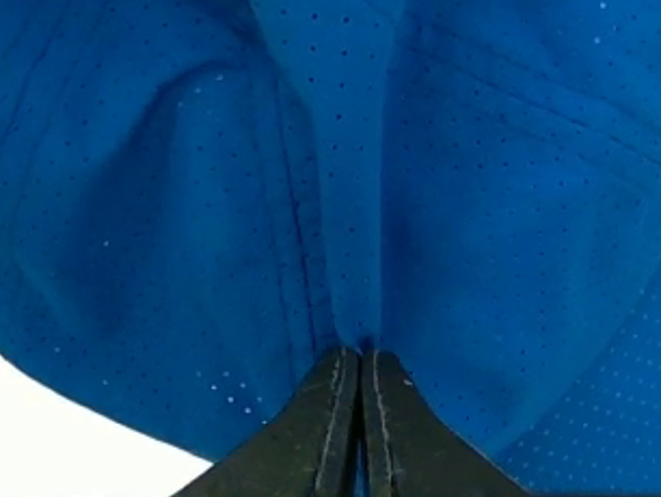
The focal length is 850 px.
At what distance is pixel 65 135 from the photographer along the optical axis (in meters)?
0.151

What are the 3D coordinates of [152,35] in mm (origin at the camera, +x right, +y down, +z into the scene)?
(-30, -36, 144)

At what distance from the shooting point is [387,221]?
14.6cm

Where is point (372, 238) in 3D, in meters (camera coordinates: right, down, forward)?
(0.007, -0.002, 0.140)

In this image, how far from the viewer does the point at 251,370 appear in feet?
0.525

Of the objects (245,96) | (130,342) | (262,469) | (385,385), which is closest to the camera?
(262,469)

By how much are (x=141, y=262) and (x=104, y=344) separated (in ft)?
0.075

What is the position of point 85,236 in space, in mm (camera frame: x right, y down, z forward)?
(-45, -2, 159)

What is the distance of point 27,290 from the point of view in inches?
6.70

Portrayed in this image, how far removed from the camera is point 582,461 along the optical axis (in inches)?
6.82

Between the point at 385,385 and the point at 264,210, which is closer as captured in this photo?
the point at 385,385

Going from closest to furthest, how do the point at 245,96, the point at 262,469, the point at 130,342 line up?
the point at 262,469, the point at 245,96, the point at 130,342

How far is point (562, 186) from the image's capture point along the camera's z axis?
0.488ft

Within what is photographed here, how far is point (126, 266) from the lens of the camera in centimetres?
16.1

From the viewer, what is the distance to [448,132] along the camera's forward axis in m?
0.145

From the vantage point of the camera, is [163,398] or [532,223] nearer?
[532,223]

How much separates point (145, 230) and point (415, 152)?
0.051 meters

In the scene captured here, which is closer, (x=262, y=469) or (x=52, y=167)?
(x=262, y=469)

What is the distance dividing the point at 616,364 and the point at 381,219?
63 mm

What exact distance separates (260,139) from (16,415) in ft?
1.121

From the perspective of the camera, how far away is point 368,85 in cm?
13.5

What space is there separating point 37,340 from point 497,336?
9.4cm

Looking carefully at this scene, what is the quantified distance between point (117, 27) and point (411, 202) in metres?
0.058
